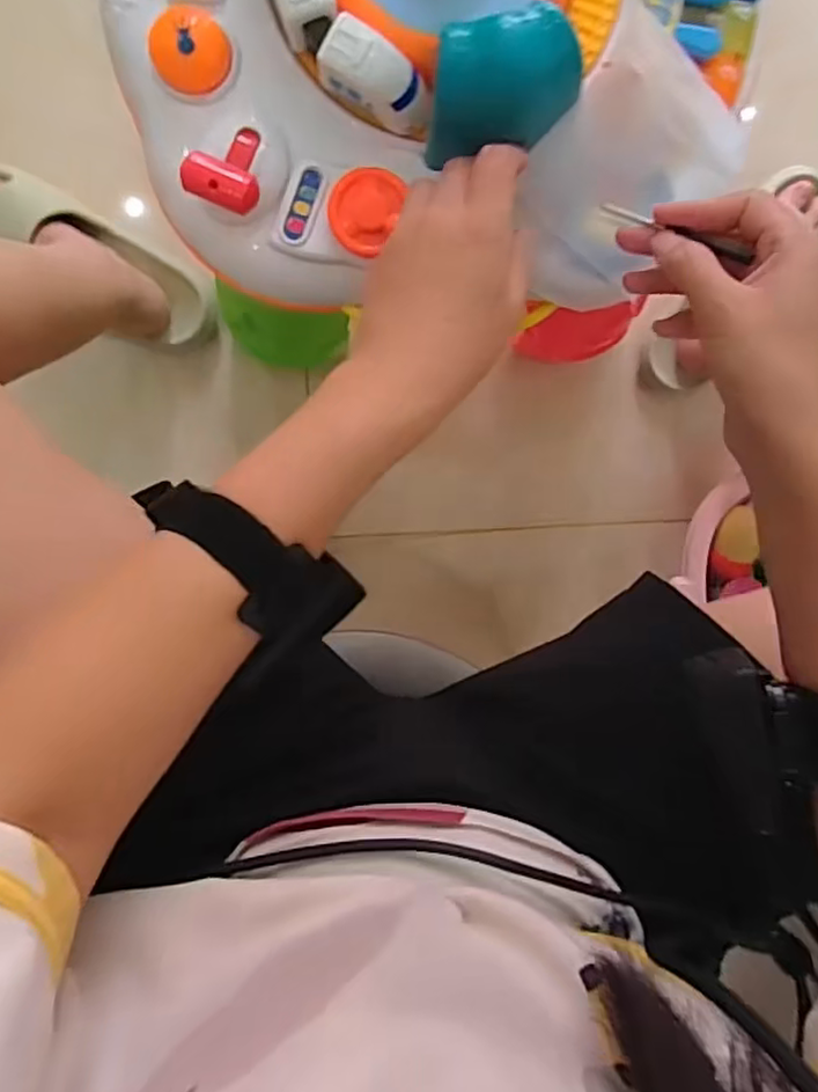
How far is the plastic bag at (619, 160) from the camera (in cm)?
40.5
